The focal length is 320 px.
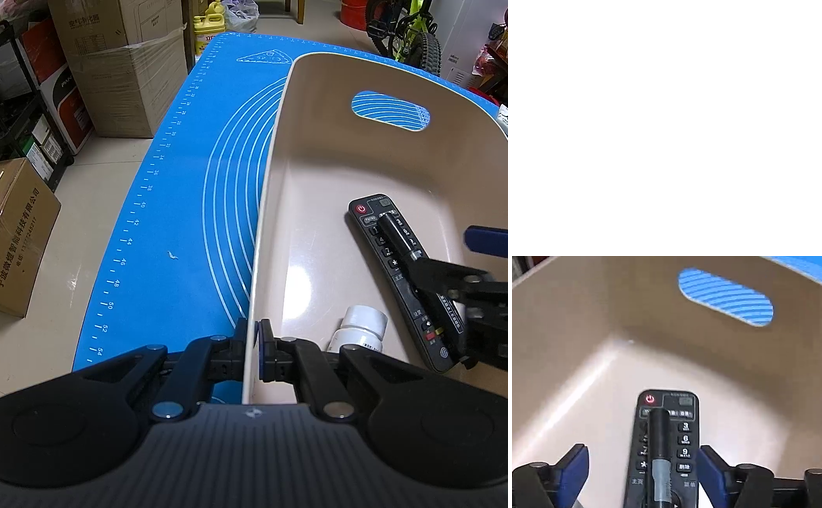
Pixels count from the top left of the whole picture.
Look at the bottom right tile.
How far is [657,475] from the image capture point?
0.646 feet

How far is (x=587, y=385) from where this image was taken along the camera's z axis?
27.9 cm

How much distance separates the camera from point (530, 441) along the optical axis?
241 millimetres

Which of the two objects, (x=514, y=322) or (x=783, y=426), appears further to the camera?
(x=783, y=426)

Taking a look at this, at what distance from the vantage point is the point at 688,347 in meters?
0.292

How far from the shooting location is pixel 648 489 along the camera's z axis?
19.7cm

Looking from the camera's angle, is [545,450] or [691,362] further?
[691,362]

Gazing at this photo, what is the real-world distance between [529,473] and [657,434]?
0.469 ft

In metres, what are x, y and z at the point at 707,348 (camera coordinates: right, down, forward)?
(0.036, -0.030, 0.283)

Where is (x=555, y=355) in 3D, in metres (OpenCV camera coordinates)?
(-0.089, -0.021, 0.243)

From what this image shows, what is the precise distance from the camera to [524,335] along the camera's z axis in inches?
8.06

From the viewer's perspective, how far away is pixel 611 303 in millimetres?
273

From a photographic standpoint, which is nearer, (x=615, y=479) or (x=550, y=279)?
(x=550, y=279)

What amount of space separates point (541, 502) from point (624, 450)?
6.81 inches

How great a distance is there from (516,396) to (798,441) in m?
0.209

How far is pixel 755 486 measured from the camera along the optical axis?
8.4 centimetres

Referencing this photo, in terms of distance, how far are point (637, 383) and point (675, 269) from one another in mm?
104
